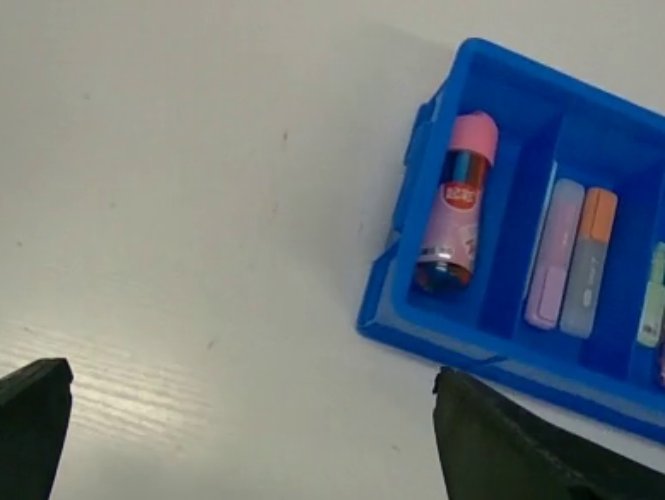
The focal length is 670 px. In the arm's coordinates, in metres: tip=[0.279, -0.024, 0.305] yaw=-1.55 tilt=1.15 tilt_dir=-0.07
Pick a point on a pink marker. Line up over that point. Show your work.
Pink marker: pixel (566, 204)
Where the gripper would land: (172, 442)
Gap right in the image ~ 0.281 m
Gap up in the image ~ 0.178 m
Image right, in the arm's axes = (cos(yaw), sin(yaw)) = (cos(-1.55), sin(-1.55)) = (0.021, -1.000)
Image up, in the arm's axes = (-sin(yaw), cos(yaw)) = (1.000, 0.021)
Move = gap right * image right + gap up * image up = 0.281 * (0.021, -1.000) + 0.178 * (1.000, 0.021) = (0.184, -0.277) m
Goal = tip + move = (0.279, -0.024) + (0.184, -0.277) = (0.463, -0.301) m
Distance to move = sqrt(0.184**2 + (-0.277)**2) = 0.333 m
Already lined up (within 0.02 m)? 0.333 >= 0.02, so no
